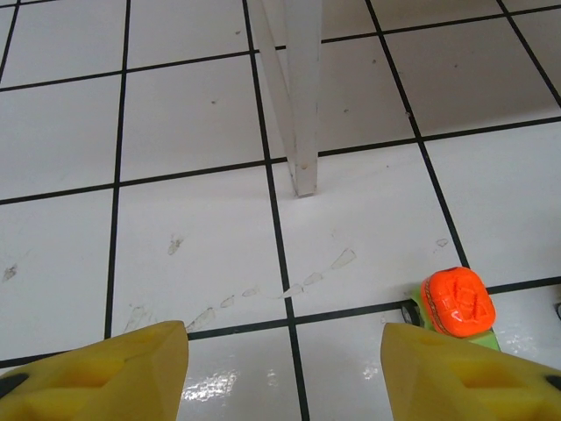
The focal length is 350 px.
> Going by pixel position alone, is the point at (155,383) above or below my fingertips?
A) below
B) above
A) below
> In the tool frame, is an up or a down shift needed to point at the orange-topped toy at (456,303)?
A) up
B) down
B) down
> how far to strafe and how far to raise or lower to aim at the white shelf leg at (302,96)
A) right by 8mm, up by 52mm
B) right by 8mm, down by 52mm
A) right by 8mm, up by 52mm
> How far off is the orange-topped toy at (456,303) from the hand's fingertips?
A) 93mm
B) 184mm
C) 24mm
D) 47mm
A) 93mm
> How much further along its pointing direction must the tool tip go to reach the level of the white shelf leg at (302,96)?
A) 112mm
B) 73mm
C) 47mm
B) 73mm
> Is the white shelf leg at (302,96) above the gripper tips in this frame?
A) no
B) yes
B) yes
